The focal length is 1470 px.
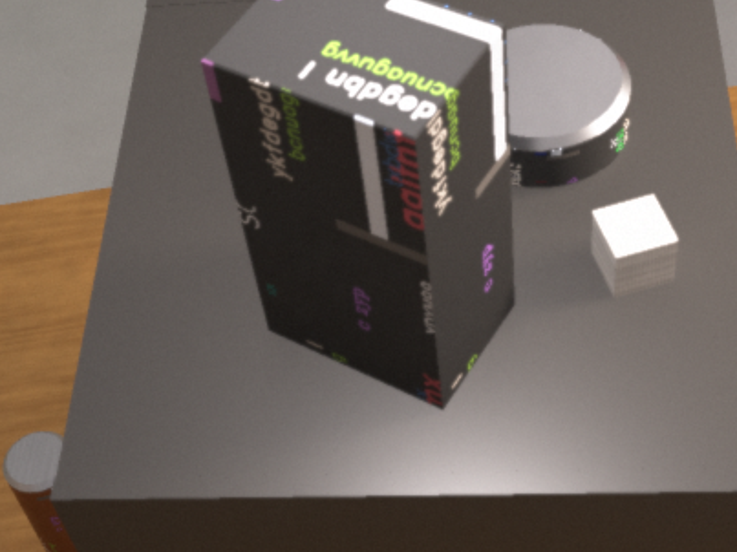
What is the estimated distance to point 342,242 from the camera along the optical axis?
0.579 metres

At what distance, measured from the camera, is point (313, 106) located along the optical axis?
1.715 feet

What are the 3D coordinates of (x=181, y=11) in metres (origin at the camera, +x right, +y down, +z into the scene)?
(-0.104, -0.147, 0.816)

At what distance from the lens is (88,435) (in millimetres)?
644

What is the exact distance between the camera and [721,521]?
24.27 inches

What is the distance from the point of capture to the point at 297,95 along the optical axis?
0.524m

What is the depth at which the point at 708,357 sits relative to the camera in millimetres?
639

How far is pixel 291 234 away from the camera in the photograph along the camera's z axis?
0.596 m

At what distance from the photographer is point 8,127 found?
259.4cm

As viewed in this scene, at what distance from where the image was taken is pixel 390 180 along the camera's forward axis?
530 mm
